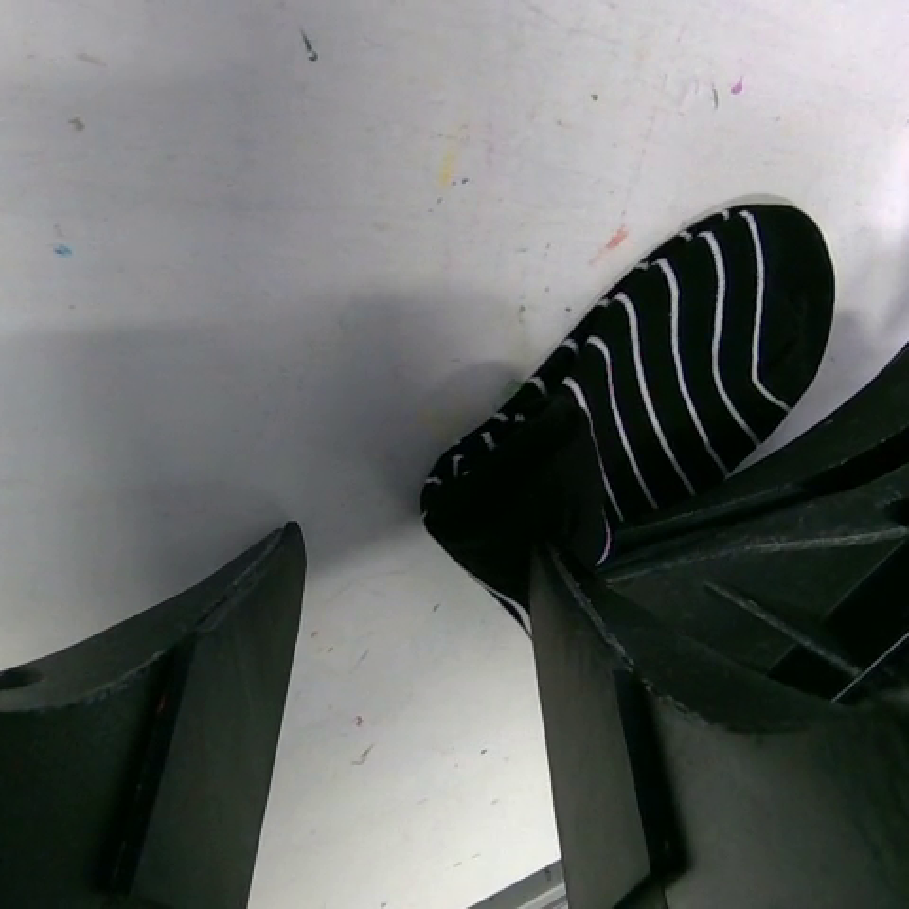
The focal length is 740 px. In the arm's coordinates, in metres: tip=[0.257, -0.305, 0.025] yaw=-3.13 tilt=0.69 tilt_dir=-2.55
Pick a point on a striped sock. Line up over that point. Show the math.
Striped sock: pixel (684, 368)
Going straight down, the gripper lands at: (374, 509)
Error right in the picture ≈ 0.081 m
Error up in the picture ≈ 0.018 m
Picture right, in the arm's axes = (cos(yaw), sin(yaw)) = (cos(-3.13), sin(-3.13)) = (-1.000, -0.012)
Picture up, in the arm's axes = (-sin(yaw), cos(yaw)) = (0.012, -1.000)
Move = error right × picture right + error up × picture up = 0.081 × (-1.000, -0.012) + 0.018 × (0.012, -1.000) = (-0.081, -0.019) m
New position = tip + move = (0.257, -0.305) + (-0.081, -0.019) = (0.176, -0.324) m
Distance to move = √((-0.081)² + (-0.019)²) = 0.083 m
Already lined up (within 0.02 m)? 0.083 ≥ 0.02, so no
